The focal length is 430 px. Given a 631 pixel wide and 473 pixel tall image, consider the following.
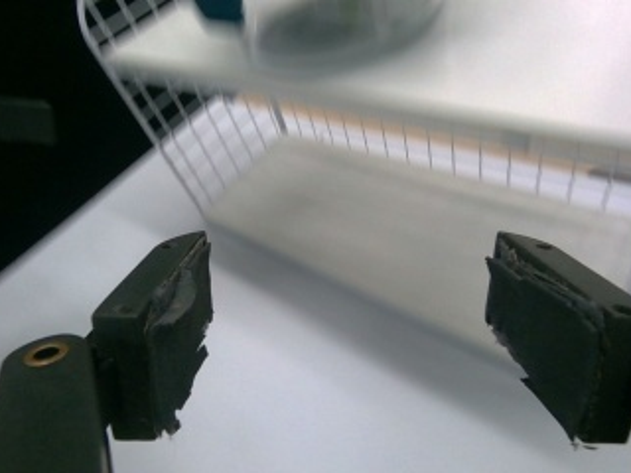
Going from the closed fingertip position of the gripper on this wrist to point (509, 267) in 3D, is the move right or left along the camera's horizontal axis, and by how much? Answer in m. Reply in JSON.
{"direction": "right", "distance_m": 0.032}

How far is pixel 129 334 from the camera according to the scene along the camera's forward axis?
64 mm

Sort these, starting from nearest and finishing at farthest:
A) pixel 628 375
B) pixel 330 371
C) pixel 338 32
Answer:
pixel 628 375
pixel 338 32
pixel 330 371

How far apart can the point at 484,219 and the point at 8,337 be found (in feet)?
1.627

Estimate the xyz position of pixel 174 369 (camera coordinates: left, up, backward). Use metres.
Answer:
(0.024, -0.023, -0.073)

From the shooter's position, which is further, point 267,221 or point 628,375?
point 267,221

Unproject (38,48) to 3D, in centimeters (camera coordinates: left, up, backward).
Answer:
(55.5, 37.8, -84.9)

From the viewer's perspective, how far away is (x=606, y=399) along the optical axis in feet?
0.219

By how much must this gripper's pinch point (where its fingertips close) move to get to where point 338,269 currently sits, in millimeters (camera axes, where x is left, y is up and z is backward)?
(-12, -22, -268)

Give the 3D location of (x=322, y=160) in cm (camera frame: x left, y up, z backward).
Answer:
(-0.8, 8.5, -48.2)

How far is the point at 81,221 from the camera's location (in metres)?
0.558

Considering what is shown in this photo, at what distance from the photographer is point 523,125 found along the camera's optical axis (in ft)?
0.570

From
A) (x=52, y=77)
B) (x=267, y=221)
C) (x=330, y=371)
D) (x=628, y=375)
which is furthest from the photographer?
(x=52, y=77)

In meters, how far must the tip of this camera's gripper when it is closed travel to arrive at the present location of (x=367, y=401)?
0.234

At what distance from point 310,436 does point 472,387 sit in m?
0.120

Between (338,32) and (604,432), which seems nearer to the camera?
(604,432)

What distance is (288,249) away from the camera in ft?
1.349

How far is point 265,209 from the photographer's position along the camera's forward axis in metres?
0.456

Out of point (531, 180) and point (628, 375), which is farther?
point (531, 180)

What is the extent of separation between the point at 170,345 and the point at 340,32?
222mm

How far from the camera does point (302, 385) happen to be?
0.335 metres

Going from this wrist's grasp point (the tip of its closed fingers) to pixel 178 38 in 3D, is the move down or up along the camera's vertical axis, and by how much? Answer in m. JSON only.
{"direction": "up", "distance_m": 0.155}

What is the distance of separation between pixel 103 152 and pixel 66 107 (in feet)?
0.402

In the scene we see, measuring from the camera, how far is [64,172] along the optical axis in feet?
3.107

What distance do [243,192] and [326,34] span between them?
26.4cm

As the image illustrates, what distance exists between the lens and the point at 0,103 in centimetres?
24.6

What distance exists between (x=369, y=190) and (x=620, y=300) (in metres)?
0.368
